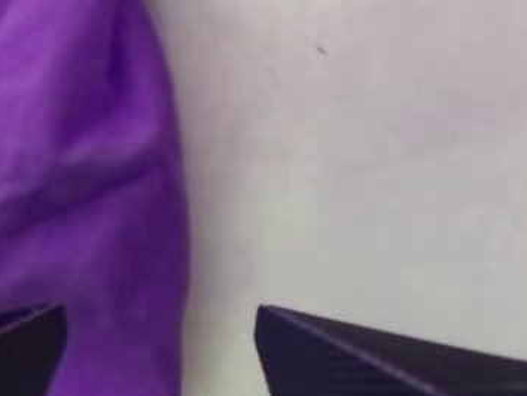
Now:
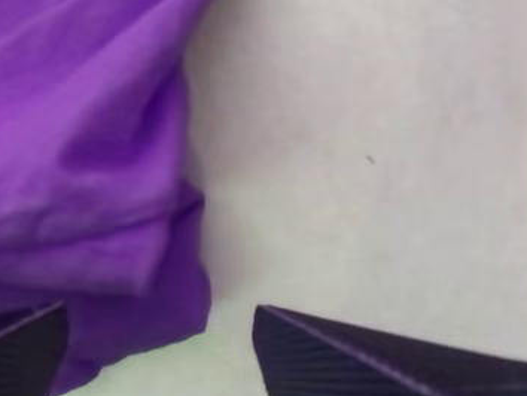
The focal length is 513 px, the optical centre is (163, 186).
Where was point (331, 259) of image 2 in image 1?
[289, 180]
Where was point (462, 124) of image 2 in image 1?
out of view
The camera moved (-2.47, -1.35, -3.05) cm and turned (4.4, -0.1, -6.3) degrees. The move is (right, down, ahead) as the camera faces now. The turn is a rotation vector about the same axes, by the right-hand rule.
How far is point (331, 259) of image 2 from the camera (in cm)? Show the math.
Match in image 1: (289, 180)
Lens distortion: too large to triangulate
Estimated depth ~ 18.4 cm
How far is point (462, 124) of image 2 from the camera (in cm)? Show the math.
Match in image 1: out of view, so can't triangulate
Estimated depth ~ 16.3 cm
